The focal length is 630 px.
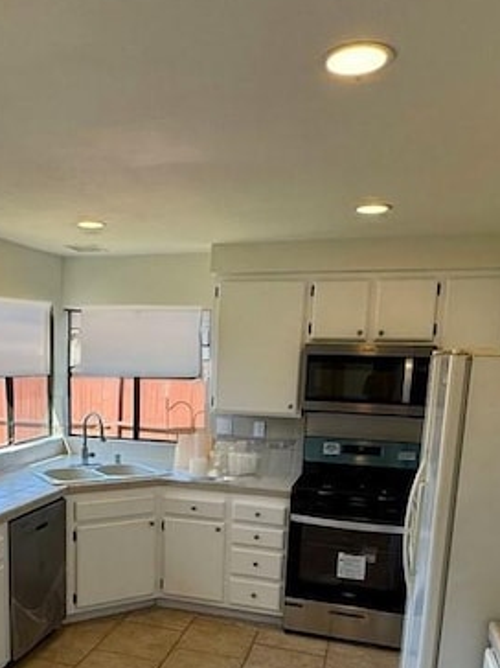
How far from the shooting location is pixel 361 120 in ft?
7.30

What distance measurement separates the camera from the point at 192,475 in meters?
4.15

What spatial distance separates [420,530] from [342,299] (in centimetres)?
198

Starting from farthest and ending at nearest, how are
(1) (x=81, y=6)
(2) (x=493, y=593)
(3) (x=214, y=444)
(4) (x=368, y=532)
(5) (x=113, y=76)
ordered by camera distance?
(3) (x=214, y=444) > (4) (x=368, y=532) > (2) (x=493, y=593) > (5) (x=113, y=76) > (1) (x=81, y=6)

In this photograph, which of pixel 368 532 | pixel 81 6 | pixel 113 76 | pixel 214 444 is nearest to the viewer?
pixel 81 6

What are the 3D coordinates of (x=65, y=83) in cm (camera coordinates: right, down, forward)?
(-52, -66, 186)

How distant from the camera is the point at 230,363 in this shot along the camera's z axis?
4.33 m

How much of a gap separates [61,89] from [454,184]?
5.81 feet

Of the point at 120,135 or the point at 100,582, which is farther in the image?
the point at 100,582

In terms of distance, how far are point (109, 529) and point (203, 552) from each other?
64 cm

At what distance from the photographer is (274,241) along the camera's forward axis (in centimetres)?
437

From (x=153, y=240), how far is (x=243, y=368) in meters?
1.03

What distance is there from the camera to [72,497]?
3.64 m

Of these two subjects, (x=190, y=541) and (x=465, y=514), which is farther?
(x=190, y=541)

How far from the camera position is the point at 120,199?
10.3ft

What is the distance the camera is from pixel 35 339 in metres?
4.67

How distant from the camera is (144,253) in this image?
487 centimetres

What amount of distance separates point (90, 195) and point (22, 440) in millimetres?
2219

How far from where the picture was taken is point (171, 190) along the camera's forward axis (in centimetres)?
302

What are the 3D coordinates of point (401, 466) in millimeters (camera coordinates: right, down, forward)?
(917, 866, 4052)

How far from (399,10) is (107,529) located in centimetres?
312

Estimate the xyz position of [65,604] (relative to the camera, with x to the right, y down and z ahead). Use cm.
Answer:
(-114, 168, 356)

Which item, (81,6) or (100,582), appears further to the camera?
(100,582)
